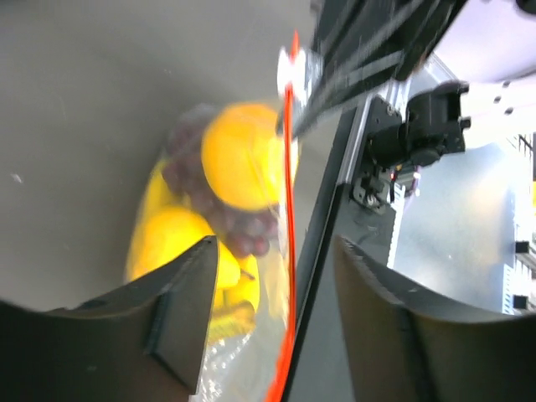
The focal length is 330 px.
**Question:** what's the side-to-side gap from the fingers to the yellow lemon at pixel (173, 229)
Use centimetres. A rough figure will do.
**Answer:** 8 left

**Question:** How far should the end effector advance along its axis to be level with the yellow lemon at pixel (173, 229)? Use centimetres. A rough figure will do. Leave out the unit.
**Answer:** 7

